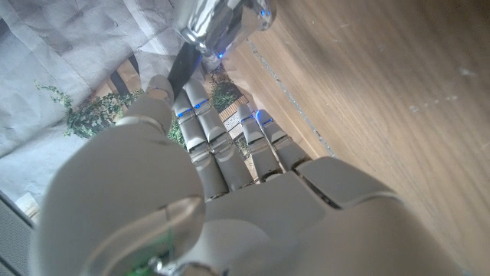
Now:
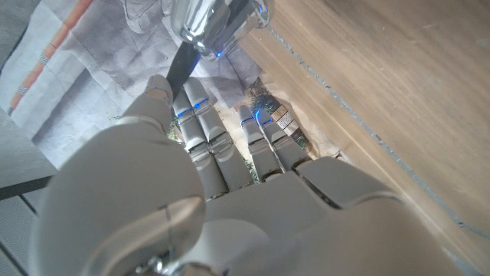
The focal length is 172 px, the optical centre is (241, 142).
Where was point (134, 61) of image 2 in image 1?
[73, 22]
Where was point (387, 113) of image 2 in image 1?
[323, 111]
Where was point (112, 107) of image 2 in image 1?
[43, 75]
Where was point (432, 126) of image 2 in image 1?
[353, 126]
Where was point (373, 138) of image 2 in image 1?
[315, 134]
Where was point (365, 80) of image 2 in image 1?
[305, 76]
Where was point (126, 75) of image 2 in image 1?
[62, 37]
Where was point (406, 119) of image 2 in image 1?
[336, 119]
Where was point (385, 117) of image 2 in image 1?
[322, 115]
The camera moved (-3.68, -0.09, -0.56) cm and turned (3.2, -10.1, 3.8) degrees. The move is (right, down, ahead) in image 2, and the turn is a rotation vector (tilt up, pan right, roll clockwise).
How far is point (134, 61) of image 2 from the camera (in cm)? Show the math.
In image 1: (73, 22)
Lens distortion: small, but non-square pixels can throw off triangulation
Depth by eye ≈ 62.2 cm
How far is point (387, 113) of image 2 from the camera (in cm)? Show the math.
In image 1: (323, 111)
Lens distortion: small
Without the rotation = (323, 111) rotated by (-3.2, 10.1, -3.8) degrees = (361, 111)
Parallax in x = 361 − 387 = -26 px
Pixels from centre = 361 − 241 = 120 px
Depth = (focal length × move right − pixels from centre × move ahead) / parallax = (172 × (-3.68) − 120 × (-0.56)) / (-26) = (-632.96 − (-67.2)) / (-26) = -565.76 / (-26) = 21.8 cm
